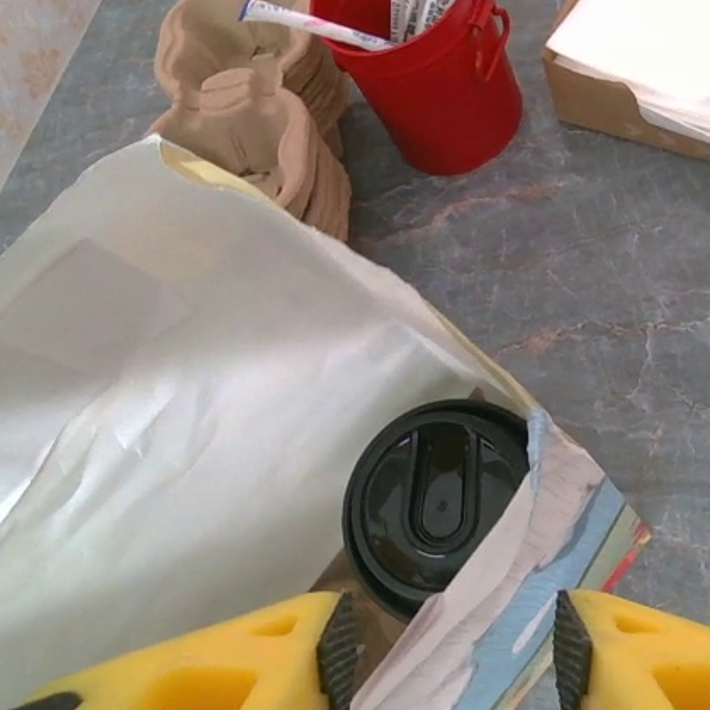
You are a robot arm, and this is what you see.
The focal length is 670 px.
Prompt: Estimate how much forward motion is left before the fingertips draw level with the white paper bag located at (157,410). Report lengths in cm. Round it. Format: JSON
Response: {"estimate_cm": 12}

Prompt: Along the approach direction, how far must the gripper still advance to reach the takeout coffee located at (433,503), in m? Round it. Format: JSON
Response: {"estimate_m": 0.13}

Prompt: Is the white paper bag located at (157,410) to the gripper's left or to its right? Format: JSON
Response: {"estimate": "left"}

